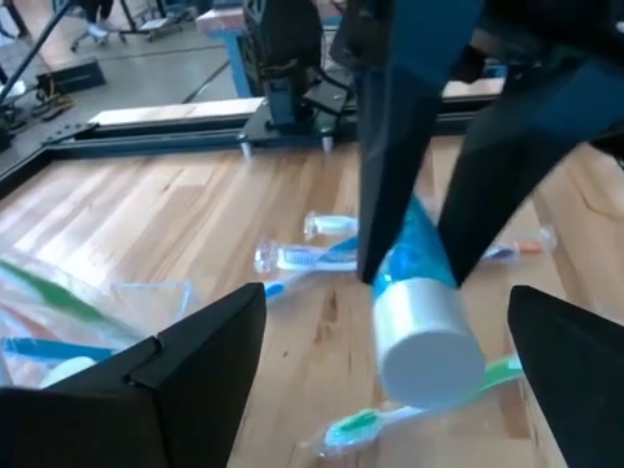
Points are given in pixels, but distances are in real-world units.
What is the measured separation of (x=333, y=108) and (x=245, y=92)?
3.920ft

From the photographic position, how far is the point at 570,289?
288 millimetres

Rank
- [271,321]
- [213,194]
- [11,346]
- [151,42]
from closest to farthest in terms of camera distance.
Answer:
[11,346], [271,321], [213,194], [151,42]

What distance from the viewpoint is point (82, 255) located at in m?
0.445

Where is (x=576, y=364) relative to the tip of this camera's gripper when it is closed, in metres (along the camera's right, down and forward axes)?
(0.030, 0.005, -0.033)

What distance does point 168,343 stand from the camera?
75 mm

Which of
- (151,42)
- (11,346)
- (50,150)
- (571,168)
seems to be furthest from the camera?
(151,42)

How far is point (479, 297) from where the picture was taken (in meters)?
0.300

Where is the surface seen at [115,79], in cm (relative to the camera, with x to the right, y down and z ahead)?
(-179.7, -141.4, 402.7)

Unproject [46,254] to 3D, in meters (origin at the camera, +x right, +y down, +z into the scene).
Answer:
(-0.273, 0.021, 0.458)

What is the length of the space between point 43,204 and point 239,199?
26.4cm

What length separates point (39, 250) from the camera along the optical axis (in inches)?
18.38

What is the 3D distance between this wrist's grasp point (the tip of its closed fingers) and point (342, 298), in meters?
0.221

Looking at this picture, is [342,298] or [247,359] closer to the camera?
[247,359]

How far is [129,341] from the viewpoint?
0.793 ft

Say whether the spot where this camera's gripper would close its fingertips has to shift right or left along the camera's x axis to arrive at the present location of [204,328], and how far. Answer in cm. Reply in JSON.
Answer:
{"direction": "left", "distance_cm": 4.0}

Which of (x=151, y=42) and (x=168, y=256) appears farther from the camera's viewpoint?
(x=151, y=42)

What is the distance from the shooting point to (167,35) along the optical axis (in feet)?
15.936

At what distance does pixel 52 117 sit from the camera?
11.558ft

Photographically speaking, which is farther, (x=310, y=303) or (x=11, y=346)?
(x=310, y=303)

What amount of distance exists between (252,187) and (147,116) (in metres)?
0.340

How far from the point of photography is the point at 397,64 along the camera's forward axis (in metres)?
0.100

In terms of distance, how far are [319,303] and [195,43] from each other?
477.1 cm

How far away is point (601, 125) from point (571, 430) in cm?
7.8

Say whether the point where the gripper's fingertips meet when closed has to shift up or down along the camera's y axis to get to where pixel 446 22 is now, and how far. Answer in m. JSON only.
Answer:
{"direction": "up", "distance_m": 0.070}

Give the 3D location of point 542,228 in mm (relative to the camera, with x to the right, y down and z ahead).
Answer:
(198, -5, 343)

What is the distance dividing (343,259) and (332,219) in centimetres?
4.2
